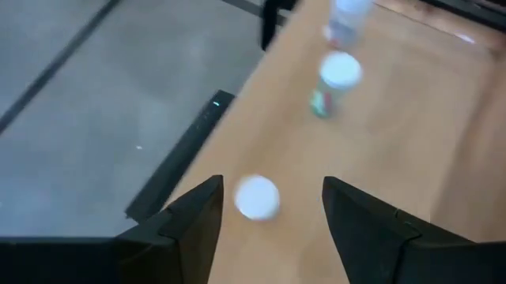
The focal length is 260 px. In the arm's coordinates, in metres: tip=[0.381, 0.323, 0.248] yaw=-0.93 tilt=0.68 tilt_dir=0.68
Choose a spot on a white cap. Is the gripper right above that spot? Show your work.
White cap: pixel (257, 196)
Where the gripper would land: (273, 208)
Gap right in the image ~ -0.012 m
Gap up in the image ~ 0.009 m
Image right, in the arm's axes = (cos(yaw), sin(yaw)) = (cos(-0.93), sin(-0.93)) = (0.598, -0.802)
Image up, in the arm's axes = (-sin(yaw), cos(yaw)) = (0.802, 0.598)
Move = gap right * image right + gap up * image up = -0.012 * (0.598, -0.802) + 0.009 * (0.802, 0.598) = (0.000, 0.015) m
New position = tip + move = (0.381, 0.323) + (0.000, 0.015) = (0.381, 0.338) m
Length of the move = sqrt(0.000**2 + 0.015**2) = 0.015 m
Lined up (within 0.02 m)? 0.015 < 0.02, so yes
